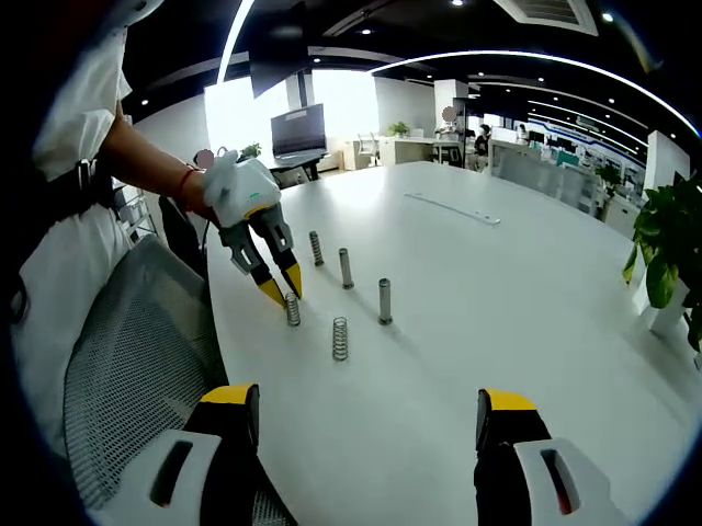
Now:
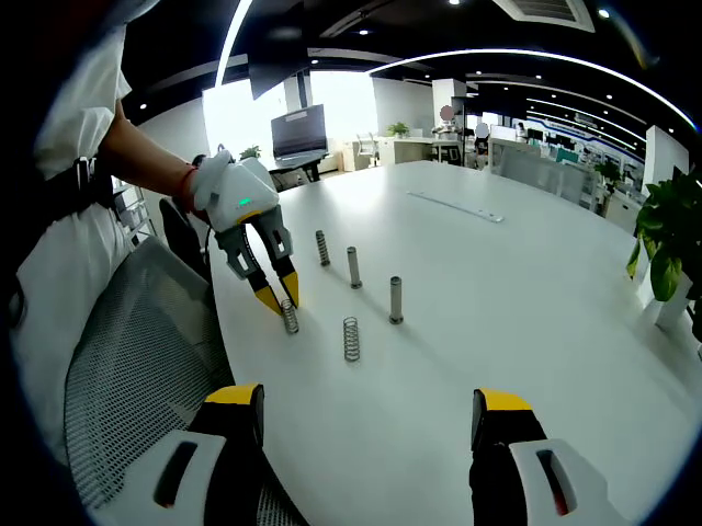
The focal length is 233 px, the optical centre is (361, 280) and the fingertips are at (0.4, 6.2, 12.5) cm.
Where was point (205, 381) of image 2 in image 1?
[200, 377]
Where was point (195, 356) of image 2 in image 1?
[191, 351]
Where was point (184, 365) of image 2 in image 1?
[180, 360]
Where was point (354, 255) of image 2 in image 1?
[346, 257]
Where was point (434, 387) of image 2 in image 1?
[423, 388]
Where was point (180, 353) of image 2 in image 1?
[176, 348]
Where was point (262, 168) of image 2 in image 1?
[263, 166]
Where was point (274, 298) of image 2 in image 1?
[278, 291]
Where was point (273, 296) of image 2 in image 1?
[277, 289]
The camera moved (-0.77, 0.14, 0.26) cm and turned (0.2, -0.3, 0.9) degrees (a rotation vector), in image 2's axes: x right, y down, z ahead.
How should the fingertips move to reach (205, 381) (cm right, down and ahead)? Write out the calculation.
In image 1: (200, 377)
Lens distortion: too large to triangulate
Depth by eye ~ 20.1 cm
Right of the camera ~ -17.5 cm
Down from the camera ~ 11.5 cm
From the fingertips = (right, down, depth) - fingertips = (-17.5, 11.5, 20.1) - (0.4, 6.2, 12.5) = (-17.9, 5.3, 7.6) cm
Between the fingers? no
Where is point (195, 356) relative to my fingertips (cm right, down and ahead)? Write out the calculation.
In image 1: (191, 351)
Lens distortion: too large to triangulate
Depth by eye ~ 22.4 cm
Right of the camera ~ -20.5 cm
Down from the camera ~ 9.5 cm
From the fingertips = (right, down, depth) - fingertips = (-20.5, 9.5, 22.4) - (0.4, 6.2, 12.5) = (-20.9, 3.3, 9.9) cm
Between the fingers? no
